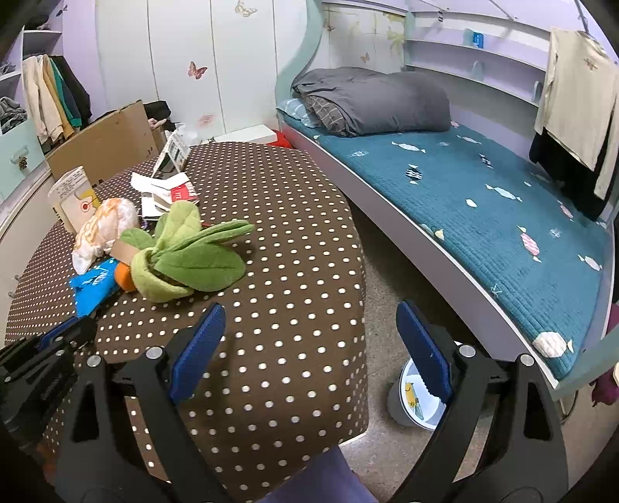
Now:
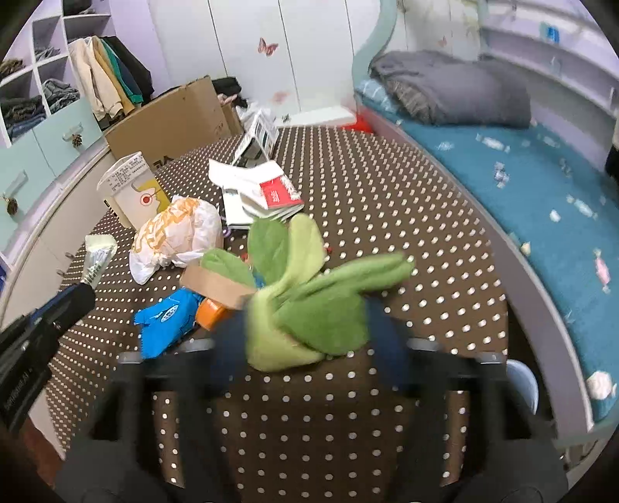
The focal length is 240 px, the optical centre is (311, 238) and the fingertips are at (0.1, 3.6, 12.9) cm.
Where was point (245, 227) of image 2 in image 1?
[156, 219]
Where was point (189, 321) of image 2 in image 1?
[112, 285]
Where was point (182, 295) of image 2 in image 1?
[109, 265]
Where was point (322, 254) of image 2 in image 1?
[198, 224]
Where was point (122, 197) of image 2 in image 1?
[67, 204]
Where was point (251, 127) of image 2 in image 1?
[166, 145]
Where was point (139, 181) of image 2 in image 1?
[80, 190]
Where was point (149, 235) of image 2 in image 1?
[87, 231]
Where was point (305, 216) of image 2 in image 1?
[188, 200]
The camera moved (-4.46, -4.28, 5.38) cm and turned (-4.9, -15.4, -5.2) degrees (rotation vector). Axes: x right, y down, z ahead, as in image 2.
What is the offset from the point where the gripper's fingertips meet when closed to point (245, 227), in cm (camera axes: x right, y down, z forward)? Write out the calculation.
In image 1: (156, 219)
Lens distortion: too large to triangulate
Depth by eye ~ 19.5 cm
Right of the camera = (x - centre x) * depth / focal length = (245 - 311) * 19.5 / 240 = -5.4 cm
Down from the camera = (y - centre y) * depth / focal length = (227 - 238) * 19.5 / 240 = -0.9 cm
From the fingertips = (right, down, depth) - fingertips = (-5.4, -0.9, 19.5) - (0.1, 3.6, 12.9) = (-5.5, -4.5, 6.6) cm
If I closed now, would that point be between the fingertips? no
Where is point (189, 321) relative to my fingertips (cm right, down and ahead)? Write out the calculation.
In image 1: (112, 285)
Lens distortion: large, but it mostly cancels out here
Corrected for the turn = (112, 285) rotated by (4.9, 15.4, 5.2) degrees = (202, 246)
Disparity in y = 246 - 321 = -75 px
Pixels from centre = 246 - 238 = 8 px
Depth = (focal length * move down - pixels from centre * move ahead) / disparity = (240 * (-4.28) - 8 * 5.38) / (-75) = (-1027.2 - 43.04) / (-75) = -1070.24 / (-75) = 14.3 cm
Right of the camera ~ -8.5 cm
Down from the camera ~ 5.7 cm
From the fingertips = (right, down, depth) - fingertips = (-8.5, 5.7, 14.3) - (0.1, 3.6, 12.9) = (-8.6, 2.1, 1.4) cm
If I closed now, would that point be between the fingertips? no
